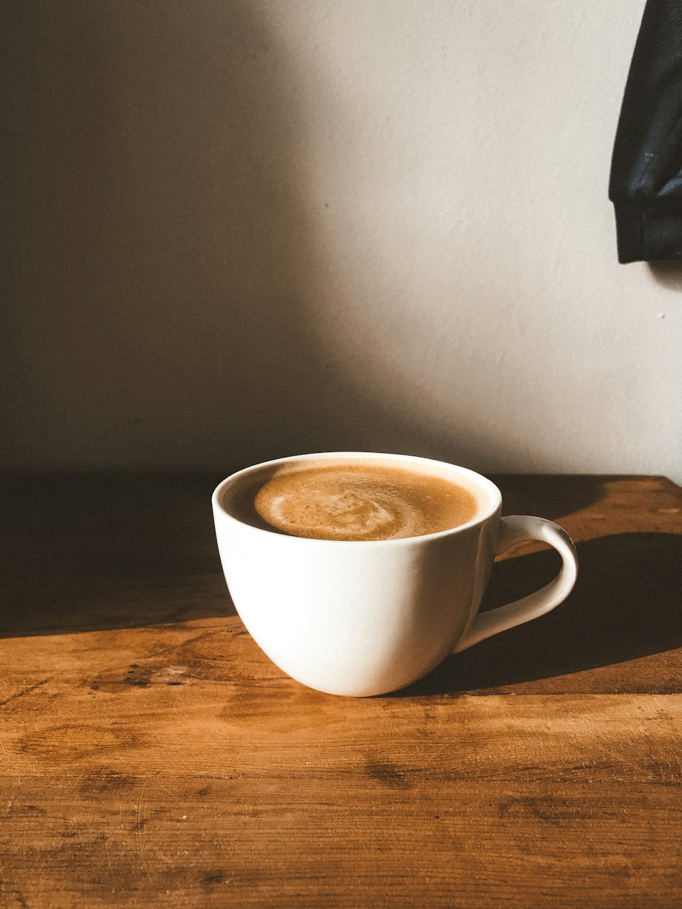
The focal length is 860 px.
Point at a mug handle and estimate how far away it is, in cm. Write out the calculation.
Pixel: (533, 600)
Edges: (457, 652), (556, 526)
Span in the image = √((556 - 457)² + (652 - 526)²) = 160 px
True span ≈ 5.9 cm
Depth = focal length · true span / span in the image = 860 · 5.9 / 160 = 31.7 cm
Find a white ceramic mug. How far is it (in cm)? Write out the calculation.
Pixel: (376, 586)
Edges: (232, 594), (575, 575)
Span in the image = √((575 - 232)² + (594 - 575)²) = 344 px
True span ≈ 11.4 cm
Depth = focal length · true span / span in the image = 860 · 11.4 / 344 = 28.5 cm
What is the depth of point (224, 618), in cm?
35.1
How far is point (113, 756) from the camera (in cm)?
27.2
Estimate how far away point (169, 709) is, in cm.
29.5
